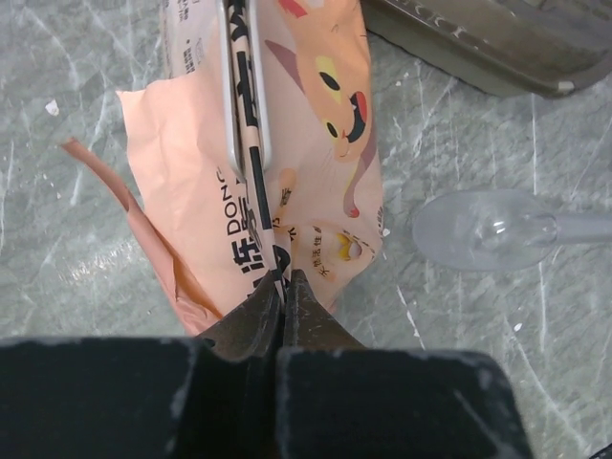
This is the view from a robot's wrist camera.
1. What's the spatial distance between the spot at pixel (300, 309) and the spot at pixel (108, 70)? Answer in cm. Format: JSON
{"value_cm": 25.6}
2. depth from camera for the spot at pixel (468, 156)
Answer in cm. Format: JSON
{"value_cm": 31.1}
3. depth of the spot at pixel (552, 218)
Answer in cm. Format: JSON
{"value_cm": 32.3}
